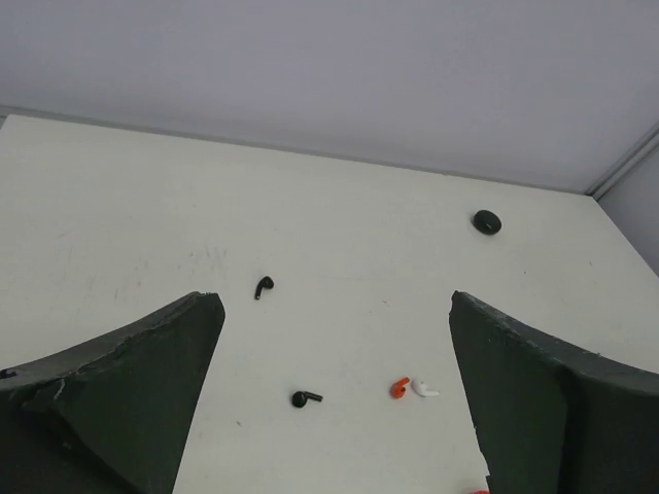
(1) What depth would a depth sensor at the camera report for the point at (x=158, y=411)? Answer in millimeters.
Solution: ~103 millimeters
(2) What distance is the point at (x=288, y=39) from the camera at? Answer in millimeters.
Solution: ~557 millimeters
(3) I need to know if the point at (x=83, y=320) is closer than 200 millimeters to the camera.
Solution: No
(4) How much distance separates the camera from the point at (x=65, y=122)? Answer in millimeters.
Solution: ~555 millimeters
(5) Could you check if the point at (x=400, y=45) is closer to the camera than 1000 millimeters?
Solution: Yes
(6) what depth is the point at (x=425, y=105) at
Answer in millimeters.
Solution: ~681 millimeters
(7) Between the point at (x=158, y=411) and the point at (x=83, y=320), how far is it? Answer in millimeters.
Solution: ~352 millimeters
(8) What's the camera's distance to the point at (x=552, y=348)? Answer in millimeters.
Solution: ~90 millimeters
